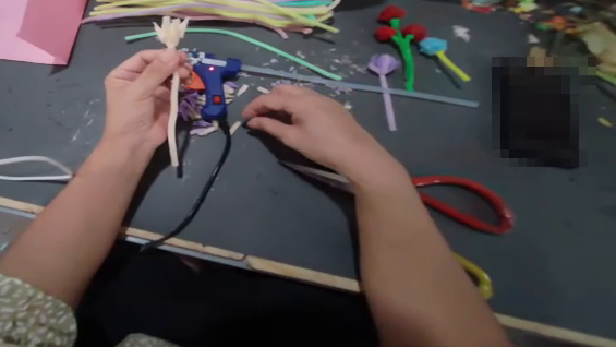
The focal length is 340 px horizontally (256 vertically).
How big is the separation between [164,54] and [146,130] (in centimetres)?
9.0

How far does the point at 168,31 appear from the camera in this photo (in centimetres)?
23.1

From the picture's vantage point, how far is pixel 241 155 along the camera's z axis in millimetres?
389

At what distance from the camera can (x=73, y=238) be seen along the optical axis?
0.285 meters

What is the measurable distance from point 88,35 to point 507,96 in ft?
1.722

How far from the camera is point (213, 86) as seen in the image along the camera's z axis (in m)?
0.370

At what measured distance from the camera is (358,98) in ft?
1.492

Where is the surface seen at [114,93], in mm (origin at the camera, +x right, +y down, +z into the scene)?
(-157, -80, 258)

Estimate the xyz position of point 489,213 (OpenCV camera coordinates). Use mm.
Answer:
(170, 41, 476)

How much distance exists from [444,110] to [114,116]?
1.317 ft

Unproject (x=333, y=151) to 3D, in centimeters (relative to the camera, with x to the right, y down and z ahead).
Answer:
(2.1, -2.4, 32.8)

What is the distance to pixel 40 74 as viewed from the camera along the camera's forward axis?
1.053 ft

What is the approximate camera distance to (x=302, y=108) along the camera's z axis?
32.4 centimetres

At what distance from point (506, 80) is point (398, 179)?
272 mm

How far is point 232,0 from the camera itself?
0.379m

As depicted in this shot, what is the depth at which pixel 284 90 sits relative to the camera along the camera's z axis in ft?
1.167
